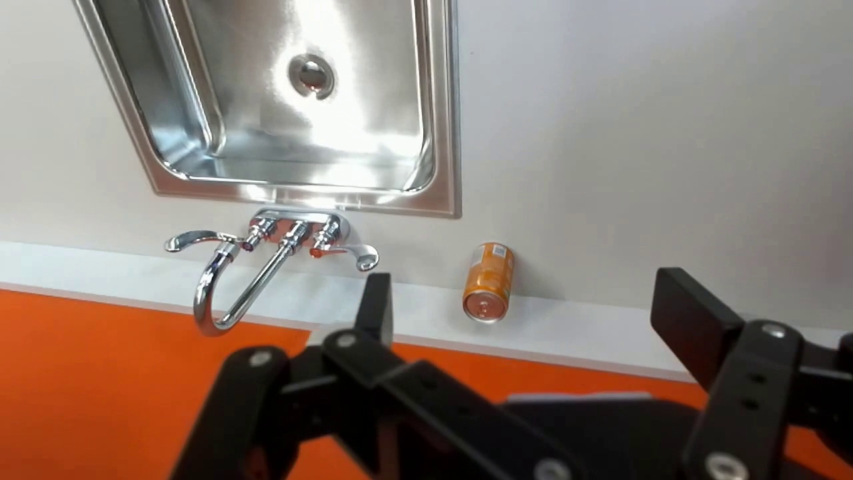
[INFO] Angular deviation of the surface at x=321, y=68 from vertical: 86°
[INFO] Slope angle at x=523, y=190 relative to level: 0°
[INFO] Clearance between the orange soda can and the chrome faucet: 130 millimeters
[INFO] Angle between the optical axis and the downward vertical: 38°
